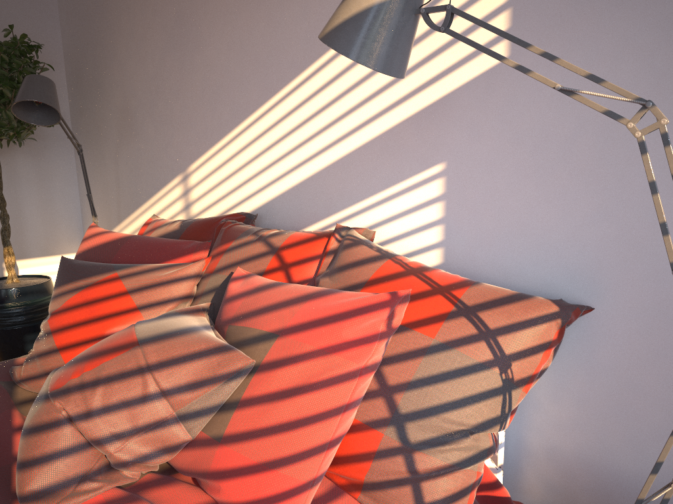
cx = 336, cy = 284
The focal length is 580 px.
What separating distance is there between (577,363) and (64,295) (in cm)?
167

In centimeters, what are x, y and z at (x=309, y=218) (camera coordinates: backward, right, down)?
(-222, -10, -25)

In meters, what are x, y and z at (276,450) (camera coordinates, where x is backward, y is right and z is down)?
(-1.23, -0.13, 0.35)

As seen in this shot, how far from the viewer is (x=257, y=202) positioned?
2454 millimetres

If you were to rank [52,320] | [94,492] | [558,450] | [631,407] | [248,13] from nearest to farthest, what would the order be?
[94,492] < [631,407] < [558,450] < [52,320] < [248,13]

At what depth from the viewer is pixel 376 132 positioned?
190 cm

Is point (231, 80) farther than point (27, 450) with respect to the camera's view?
Yes

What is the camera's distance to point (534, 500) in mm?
1677

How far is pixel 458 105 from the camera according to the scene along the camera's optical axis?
65.1 inches

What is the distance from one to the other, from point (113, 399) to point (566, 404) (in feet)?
3.77

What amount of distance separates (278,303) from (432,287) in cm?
40

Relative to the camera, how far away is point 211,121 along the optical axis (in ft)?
8.58

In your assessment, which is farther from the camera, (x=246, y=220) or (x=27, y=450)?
(x=246, y=220)

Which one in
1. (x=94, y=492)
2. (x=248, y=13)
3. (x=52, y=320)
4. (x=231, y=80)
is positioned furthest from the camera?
(x=231, y=80)

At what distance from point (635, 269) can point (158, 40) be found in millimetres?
2449

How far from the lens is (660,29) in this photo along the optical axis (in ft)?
4.11

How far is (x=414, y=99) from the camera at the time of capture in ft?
5.79

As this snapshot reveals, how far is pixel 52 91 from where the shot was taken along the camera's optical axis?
252 cm

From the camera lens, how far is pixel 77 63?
144 inches

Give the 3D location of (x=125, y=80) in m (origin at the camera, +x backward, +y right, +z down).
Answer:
(-3.18, -1.15, -1.11)

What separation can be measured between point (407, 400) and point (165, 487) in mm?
597

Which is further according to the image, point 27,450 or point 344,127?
point 344,127

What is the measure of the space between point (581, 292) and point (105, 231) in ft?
6.15
